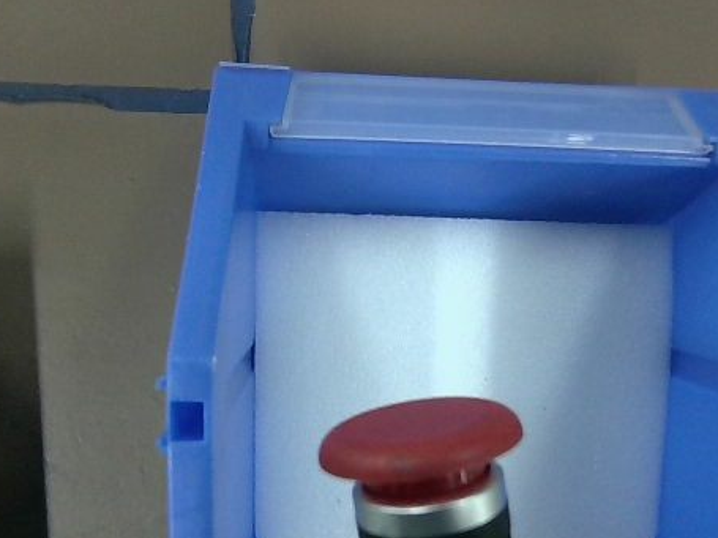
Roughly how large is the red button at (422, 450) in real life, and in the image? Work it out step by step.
True size ≈ 4.1 cm
Opposite edges: (321, 461), (519, 440)
Apparent size = sqrt((519 - 321)^2 + (461 - 440)^2) = 199 px
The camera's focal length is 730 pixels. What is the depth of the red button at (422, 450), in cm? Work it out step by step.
Depth = focal length * true size / apparent size = 730 * 4.1 / 199 = 15.0 cm
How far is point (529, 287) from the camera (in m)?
0.30
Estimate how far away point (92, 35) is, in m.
0.30
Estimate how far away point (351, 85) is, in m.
0.26
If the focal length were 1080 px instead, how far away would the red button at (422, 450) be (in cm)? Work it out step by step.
Depth = focal length * true size / apparent size = 1080 * 4.1 / 199 = 22.3 cm
